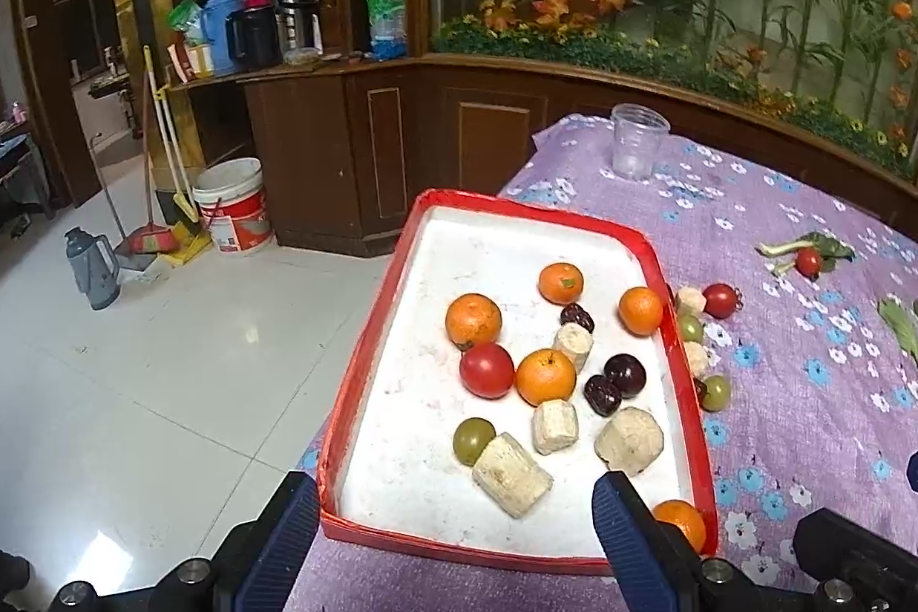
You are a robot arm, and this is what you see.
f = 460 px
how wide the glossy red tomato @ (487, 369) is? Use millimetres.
About 33 mm.
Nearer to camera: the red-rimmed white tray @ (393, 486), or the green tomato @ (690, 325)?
Looks like the red-rimmed white tray.
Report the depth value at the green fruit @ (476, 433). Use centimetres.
Its depth is about 23.6 cm.
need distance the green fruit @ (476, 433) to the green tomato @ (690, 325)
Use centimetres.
About 19.3 cm.
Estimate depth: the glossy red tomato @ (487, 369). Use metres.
0.262 m from the camera.
